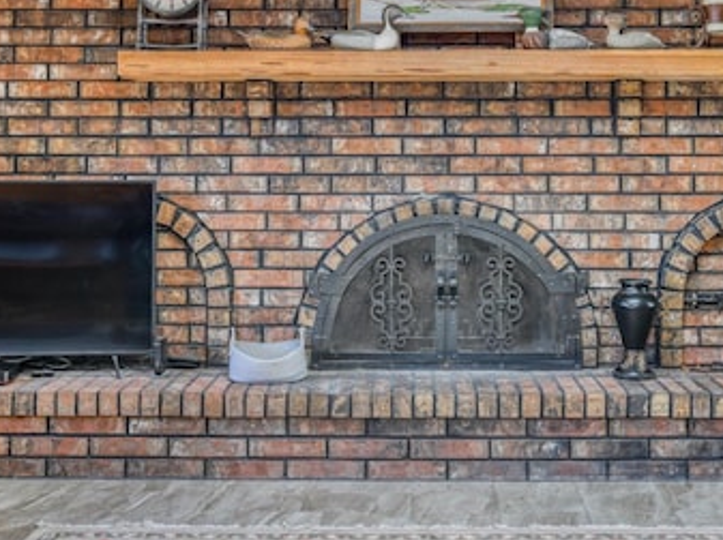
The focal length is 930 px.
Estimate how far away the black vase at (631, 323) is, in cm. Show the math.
Opposite edges: (634, 278), (634, 380)
True size ~ 38.3 cm
Apparent size = 380 - 278 = 102 px
Distance = focal length * true size / apparent size = 930 * 38.3 / 102 = 349.2 cm
